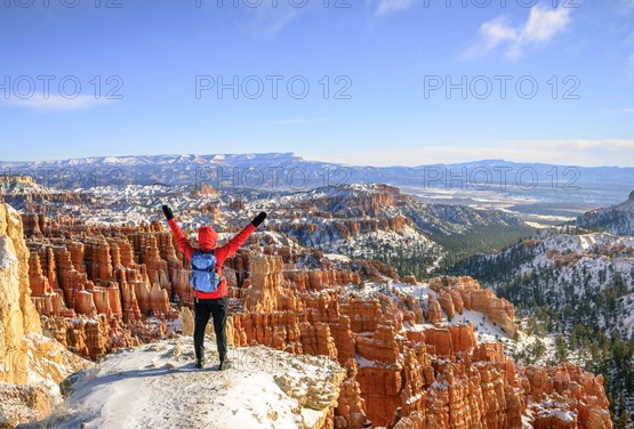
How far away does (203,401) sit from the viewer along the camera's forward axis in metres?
7.25

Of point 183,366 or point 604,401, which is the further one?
point 604,401

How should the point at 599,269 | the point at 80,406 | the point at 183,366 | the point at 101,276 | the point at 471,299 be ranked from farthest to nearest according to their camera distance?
the point at 599,269
the point at 471,299
the point at 101,276
the point at 183,366
the point at 80,406

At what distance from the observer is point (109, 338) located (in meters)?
32.4

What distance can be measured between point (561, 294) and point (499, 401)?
47.8 metres

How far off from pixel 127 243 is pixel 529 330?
41454 millimetres

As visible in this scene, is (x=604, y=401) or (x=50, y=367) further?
(x=604, y=401)

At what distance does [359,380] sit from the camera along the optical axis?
2654cm

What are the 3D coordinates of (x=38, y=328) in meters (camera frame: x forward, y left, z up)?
(21.61, 12.21, -4.98)

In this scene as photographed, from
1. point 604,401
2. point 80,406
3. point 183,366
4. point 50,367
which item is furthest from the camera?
point 604,401

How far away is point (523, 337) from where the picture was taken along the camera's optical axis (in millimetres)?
49800

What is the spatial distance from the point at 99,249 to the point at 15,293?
3207 centimetres

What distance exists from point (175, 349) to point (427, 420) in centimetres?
1287

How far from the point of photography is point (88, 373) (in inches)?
341

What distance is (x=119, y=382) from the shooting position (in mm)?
7930

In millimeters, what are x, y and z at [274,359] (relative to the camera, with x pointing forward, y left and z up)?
(10074, 857, -2948)

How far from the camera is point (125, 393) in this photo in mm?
7463

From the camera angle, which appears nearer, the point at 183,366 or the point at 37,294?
the point at 183,366

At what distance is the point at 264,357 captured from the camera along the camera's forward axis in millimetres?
10124

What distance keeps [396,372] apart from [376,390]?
1511 mm

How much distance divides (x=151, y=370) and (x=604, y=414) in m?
21.9

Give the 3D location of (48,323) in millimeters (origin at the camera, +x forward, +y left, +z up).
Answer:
(28920, 15733, -6398)

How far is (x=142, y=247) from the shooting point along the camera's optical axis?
51.6m
